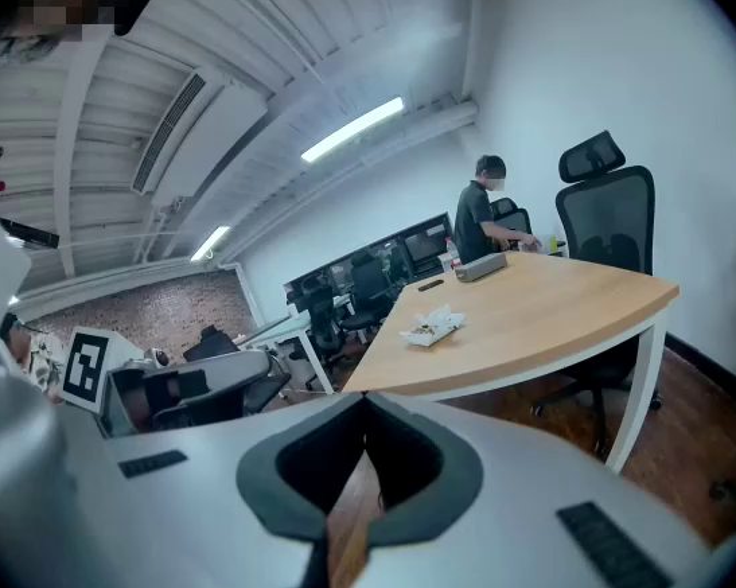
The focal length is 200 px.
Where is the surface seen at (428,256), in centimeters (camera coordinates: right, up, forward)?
(111.9, 69.8, 365.9)

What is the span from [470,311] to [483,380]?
0.983 feet

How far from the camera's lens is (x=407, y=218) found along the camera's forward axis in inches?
126.36

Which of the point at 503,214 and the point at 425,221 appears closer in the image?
the point at 503,214

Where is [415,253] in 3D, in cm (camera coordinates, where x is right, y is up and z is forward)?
(88.0, 75.5, 372.1)

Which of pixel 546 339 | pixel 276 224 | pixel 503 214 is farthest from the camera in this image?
pixel 276 224

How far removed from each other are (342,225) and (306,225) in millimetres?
772

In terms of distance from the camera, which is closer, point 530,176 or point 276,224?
point 530,176

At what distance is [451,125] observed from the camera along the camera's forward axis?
7.185 ft

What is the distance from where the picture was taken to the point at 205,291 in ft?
12.167

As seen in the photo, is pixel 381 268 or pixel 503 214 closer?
pixel 503 214

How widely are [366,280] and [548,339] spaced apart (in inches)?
84.09

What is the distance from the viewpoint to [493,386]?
33.6cm

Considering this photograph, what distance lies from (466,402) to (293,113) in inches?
109.97

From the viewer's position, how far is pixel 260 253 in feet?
13.974

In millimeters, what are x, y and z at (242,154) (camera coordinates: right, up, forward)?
(-1345, 1522, 1741)

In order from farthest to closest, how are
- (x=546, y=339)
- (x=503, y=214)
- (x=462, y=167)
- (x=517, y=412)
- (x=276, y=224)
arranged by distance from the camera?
(x=276, y=224) > (x=462, y=167) > (x=503, y=214) > (x=517, y=412) > (x=546, y=339)

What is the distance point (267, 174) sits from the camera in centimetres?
270.8

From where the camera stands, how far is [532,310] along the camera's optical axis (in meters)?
0.426

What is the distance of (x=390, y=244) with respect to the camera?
11.996ft

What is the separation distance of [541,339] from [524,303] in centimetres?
20.0

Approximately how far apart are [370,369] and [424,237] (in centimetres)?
346.0

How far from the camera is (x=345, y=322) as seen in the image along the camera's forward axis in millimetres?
2313
